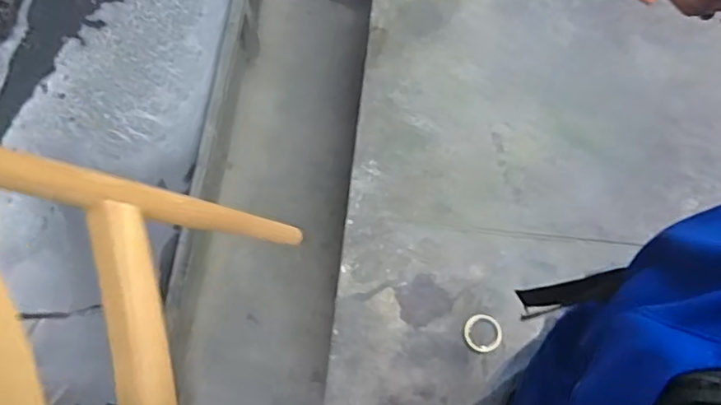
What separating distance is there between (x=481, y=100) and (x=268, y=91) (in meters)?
1.010

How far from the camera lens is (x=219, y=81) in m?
2.157

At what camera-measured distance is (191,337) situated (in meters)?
1.983

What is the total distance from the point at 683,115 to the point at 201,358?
1744 mm

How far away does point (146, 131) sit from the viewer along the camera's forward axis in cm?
207.4

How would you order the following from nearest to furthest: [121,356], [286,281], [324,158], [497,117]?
[121,356] → [497,117] → [286,281] → [324,158]

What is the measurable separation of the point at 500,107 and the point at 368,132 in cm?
40.3

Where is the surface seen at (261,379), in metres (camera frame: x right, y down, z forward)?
(-0.353, 0.631, 2.079)

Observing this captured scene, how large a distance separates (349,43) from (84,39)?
3.582 feet

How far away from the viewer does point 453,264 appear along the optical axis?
62.50 inches

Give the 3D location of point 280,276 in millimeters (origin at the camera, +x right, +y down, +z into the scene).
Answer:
(-290, 267, 2115)

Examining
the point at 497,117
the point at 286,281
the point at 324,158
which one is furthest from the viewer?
the point at 324,158

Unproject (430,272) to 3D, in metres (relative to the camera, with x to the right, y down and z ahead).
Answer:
(0.188, 0.190, 1.580)

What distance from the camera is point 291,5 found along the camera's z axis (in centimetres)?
260.8

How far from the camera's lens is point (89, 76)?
2.164 meters

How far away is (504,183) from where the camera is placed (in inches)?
65.77

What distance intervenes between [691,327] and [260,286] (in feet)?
6.192

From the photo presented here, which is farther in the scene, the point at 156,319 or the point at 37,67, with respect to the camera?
the point at 37,67

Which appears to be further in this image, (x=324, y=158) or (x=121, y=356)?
(x=324, y=158)

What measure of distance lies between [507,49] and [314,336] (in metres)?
1.198

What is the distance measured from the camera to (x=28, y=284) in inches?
70.17

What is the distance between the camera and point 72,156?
2.022 meters

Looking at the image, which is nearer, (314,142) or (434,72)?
(434,72)
